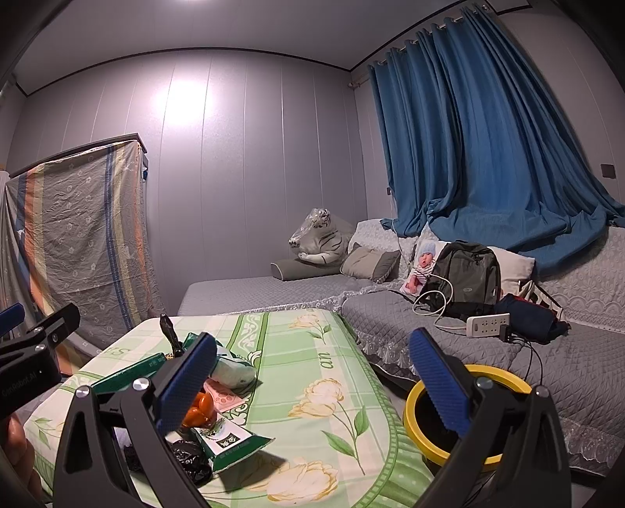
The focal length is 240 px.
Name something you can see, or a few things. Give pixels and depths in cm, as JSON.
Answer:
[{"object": "table", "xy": [313, 375], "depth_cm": 41.8}]

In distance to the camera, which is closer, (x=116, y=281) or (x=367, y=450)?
(x=367, y=450)

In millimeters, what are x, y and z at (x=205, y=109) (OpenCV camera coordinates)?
(-1021, -1494, 1760)

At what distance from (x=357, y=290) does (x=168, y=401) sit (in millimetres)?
1521

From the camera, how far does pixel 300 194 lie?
7.512 ft

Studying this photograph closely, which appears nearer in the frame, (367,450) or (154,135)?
(367,450)

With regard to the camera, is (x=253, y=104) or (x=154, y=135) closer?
(x=154, y=135)

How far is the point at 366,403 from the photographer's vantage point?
32.7 centimetres

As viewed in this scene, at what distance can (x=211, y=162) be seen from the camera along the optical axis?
6.159 feet

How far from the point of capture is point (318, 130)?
229.6cm

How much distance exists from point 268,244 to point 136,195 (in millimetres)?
1258

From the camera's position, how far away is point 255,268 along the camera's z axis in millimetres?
2167

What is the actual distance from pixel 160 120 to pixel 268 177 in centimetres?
124.8

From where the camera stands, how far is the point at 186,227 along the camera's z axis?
1862 mm

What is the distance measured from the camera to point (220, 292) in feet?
5.283

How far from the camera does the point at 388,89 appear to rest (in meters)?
1.822

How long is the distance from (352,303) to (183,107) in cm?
226.8

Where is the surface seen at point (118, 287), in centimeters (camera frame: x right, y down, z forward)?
(-129.5, 14.1, 120.5)
